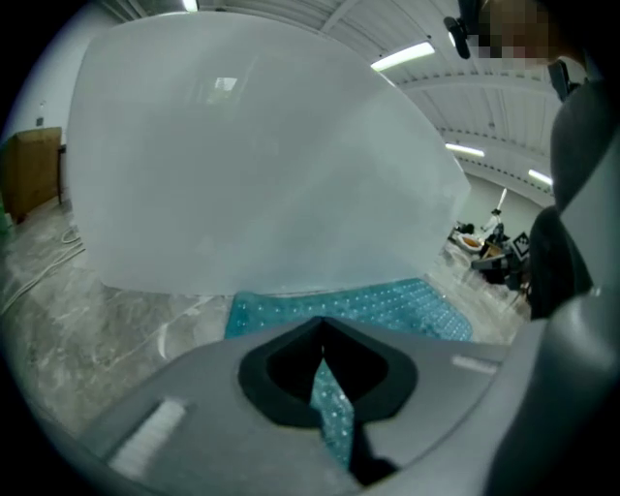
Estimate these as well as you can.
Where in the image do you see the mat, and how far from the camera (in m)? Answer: (387, 304), 0.52 metres
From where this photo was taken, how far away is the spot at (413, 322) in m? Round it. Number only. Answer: 0.47
